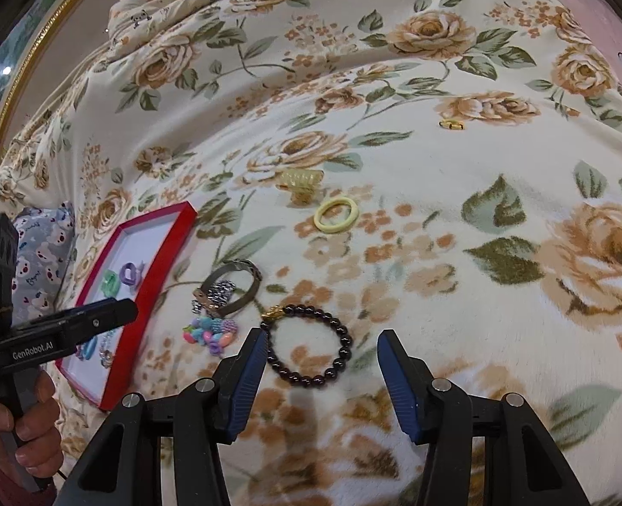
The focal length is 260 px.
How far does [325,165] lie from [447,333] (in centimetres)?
21.7

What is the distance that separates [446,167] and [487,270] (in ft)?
0.381

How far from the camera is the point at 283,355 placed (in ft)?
0.531

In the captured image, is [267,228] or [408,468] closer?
[408,468]

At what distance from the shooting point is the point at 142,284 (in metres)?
0.253

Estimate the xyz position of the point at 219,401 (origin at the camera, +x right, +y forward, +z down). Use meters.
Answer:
(-0.030, 0.071, 0.047)

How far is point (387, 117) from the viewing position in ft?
1.010

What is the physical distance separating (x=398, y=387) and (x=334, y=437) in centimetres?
5.6

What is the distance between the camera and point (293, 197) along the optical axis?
27.2cm

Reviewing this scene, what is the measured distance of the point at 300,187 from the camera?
9.60 inches

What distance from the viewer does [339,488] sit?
8.7cm

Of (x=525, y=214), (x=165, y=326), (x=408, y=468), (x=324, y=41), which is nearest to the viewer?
(x=408, y=468)

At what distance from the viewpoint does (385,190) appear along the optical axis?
223 millimetres

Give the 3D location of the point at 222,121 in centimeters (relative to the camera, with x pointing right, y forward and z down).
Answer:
(-19.5, 50.2, -28.9)

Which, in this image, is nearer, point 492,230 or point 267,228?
point 492,230

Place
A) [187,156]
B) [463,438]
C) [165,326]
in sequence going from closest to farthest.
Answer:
[463,438] → [165,326] → [187,156]

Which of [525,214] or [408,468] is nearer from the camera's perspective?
[408,468]

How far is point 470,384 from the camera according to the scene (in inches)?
3.92

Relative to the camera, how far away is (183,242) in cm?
32.6

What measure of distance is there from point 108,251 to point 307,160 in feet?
1.273

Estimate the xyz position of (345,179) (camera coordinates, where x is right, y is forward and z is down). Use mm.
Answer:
(34, 255, -74)

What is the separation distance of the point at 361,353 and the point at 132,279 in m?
0.309

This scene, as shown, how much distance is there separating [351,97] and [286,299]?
358 millimetres
